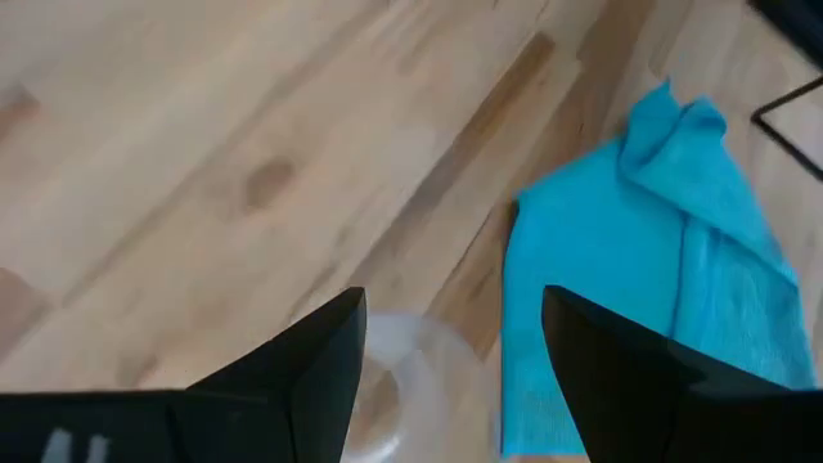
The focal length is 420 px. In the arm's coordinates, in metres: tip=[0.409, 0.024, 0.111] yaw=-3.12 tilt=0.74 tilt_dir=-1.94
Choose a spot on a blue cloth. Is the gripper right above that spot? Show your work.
Blue cloth: at (641, 232)
Going straight down, the gripper lands at: (365, 335)
Error right in the picture ≈ 0.189 m
Error up in the picture ≈ 0.074 m
Picture right, in the arm's axes = (cos(yaw), sin(yaw)) = (cos(-3.12), sin(-3.12)) = (-1.000, -0.022)
Picture up, in the arm's axes = (-sin(yaw), cos(yaw)) = (0.022, -1.000)
Move = error right × picture right + error up × picture up = 0.189 × (-1.000, -0.022) + 0.074 × (0.022, -1.000) = (-0.187, -0.078) m
Goal = tip + move = (0.409, 0.024) + (-0.187, -0.078) = (0.222, -0.054) m
Distance to move = √((-0.187)² + (-0.078)²) = 0.203 m
Lined up (within 0.02 m)? 0.203 ≥ 0.02, so no
